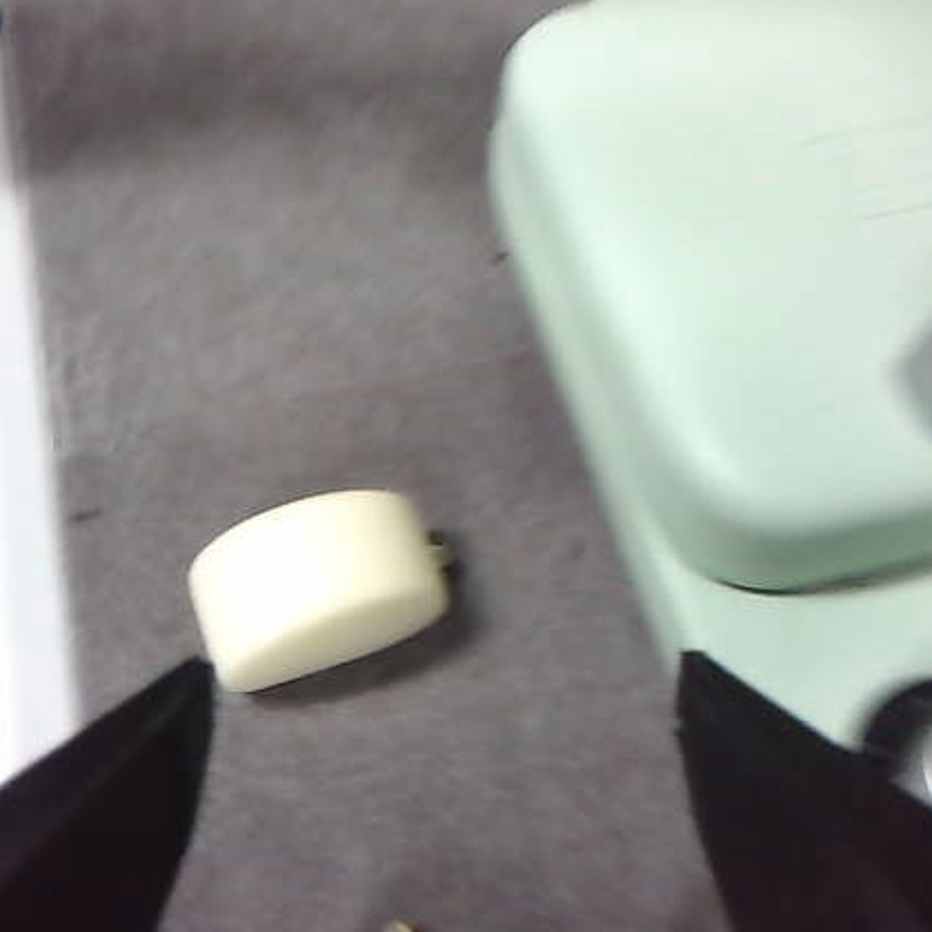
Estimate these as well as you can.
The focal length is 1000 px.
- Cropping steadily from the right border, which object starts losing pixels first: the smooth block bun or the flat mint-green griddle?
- The flat mint-green griddle.
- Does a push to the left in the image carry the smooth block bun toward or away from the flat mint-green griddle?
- Away from.
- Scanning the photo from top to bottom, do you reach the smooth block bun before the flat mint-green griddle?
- No.
